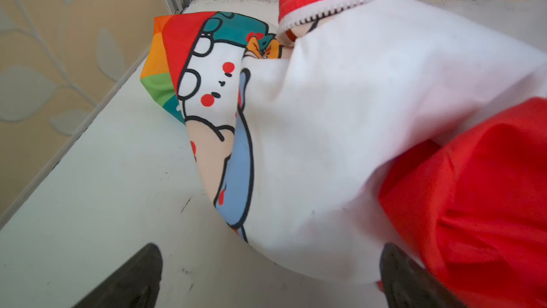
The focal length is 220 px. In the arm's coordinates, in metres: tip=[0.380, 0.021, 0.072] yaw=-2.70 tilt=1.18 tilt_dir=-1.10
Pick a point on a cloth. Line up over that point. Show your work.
Cloth: at (484, 201)
Going straight down, the gripper lands at: (275, 283)
Gap right in the picture ≈ 0.100 m
Gap up in the picture ≈ 0.020 m
Picture right, in the arm's axes = (cos(yaw), sin(yaw)) = (cos(-2.70), sin(-2.70)) = (-0.904, -0.427)
Picture up, in the arm's axes = (-sin(yaw), cos(yaw)) = (0.427, -0.904)
Move = gap right × picture right + gap up × picture up = 0.100 × (-0.904, -0.427) + 0.020 × (0.427, -0.904) = (-0.082, -0.061) m
Goal = tip + move = (0.380, 0.021) + (-0.082, -0.061) = (0.298, -0.040) m
Distance to move = √((-0.082)² + (-0.061)²) = 0.102 m
Lined up before moving (within 0.02 m)? 0.102 ≥ 0.02, so no
